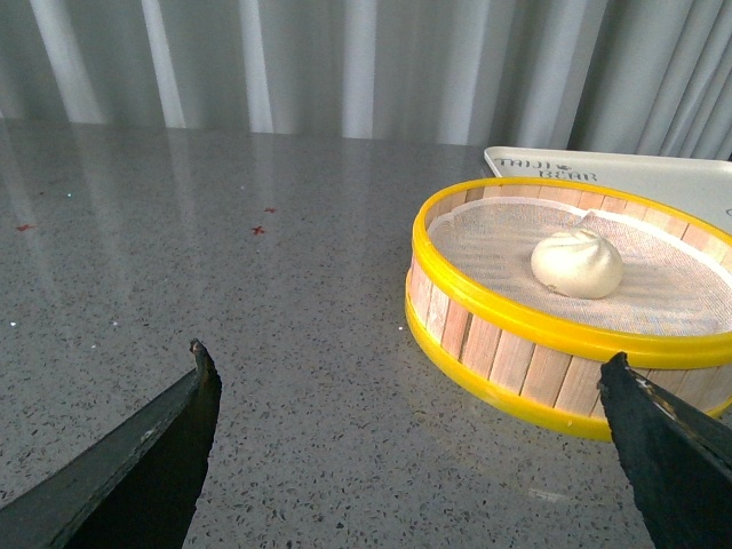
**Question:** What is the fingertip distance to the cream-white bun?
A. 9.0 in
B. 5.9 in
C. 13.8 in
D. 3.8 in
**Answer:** A. 9.0 in

